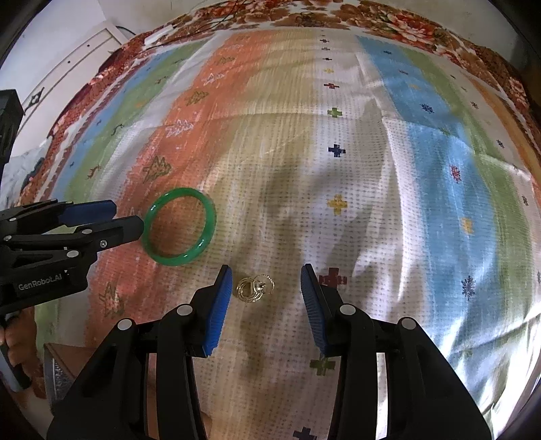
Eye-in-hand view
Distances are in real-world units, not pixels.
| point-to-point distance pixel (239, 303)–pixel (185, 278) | 1.9 inches. |
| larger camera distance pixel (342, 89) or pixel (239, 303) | Pixel (342, 89). |
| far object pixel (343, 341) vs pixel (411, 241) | Pixel (411, 241). |
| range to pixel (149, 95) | 11.5 inches. |
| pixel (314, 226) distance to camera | 6.0 inches. |
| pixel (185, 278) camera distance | 5.9 inches. |
